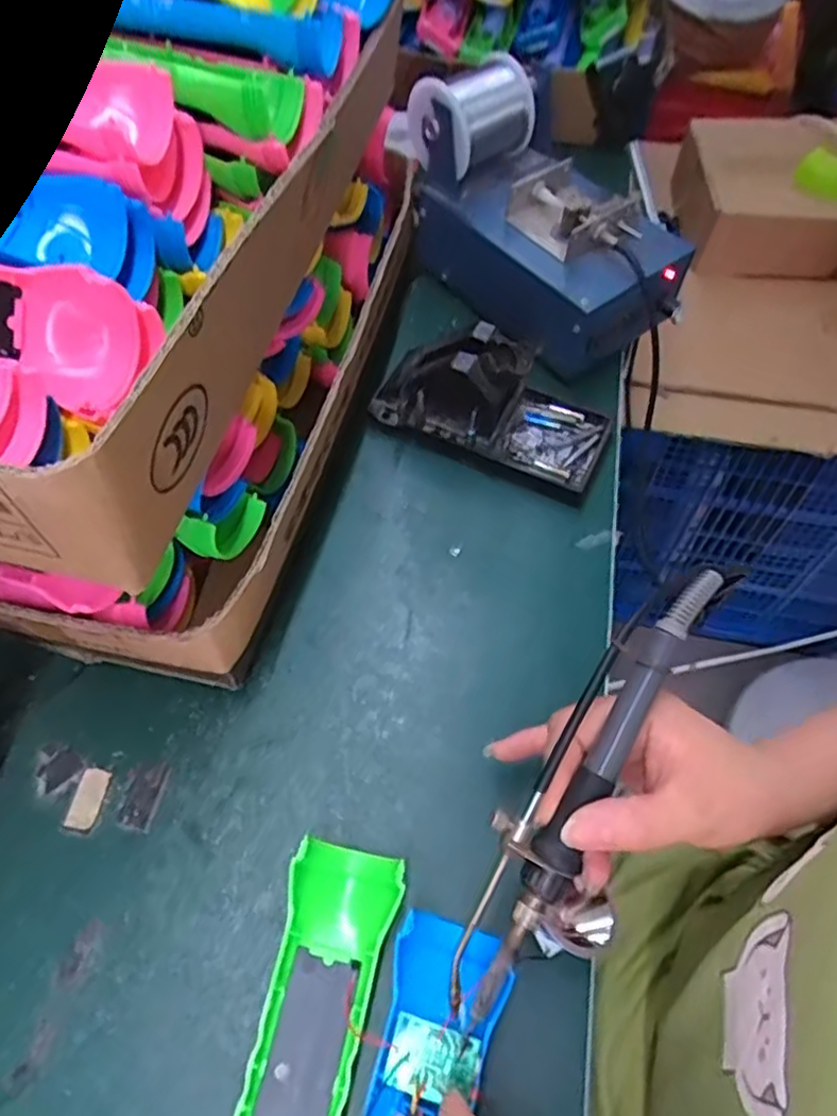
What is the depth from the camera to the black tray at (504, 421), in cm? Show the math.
Edge pixels: (397, 364), (606, 444)
Actual span across the line of sight ≈ 14.9 cm
Apparent span = √((606 - 397)² + (444 - 364)²) = 224 px
Focal length ≈ 700 px
Depth = focal length · actual span / apparent span = 700 · 14.9 / 224 = 46.6 cm
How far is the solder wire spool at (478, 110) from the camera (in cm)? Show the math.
Edge pixels: (409, 138), (535, 97)
Actual span across the line of sight ≈ 9.6 cm
Apparent span = √((535 - 409)² + (138 - 97)²) = 133 px
Depth = focal length · actual span / apparent span = 700 · 9.6 / 133 = 50.5 cm
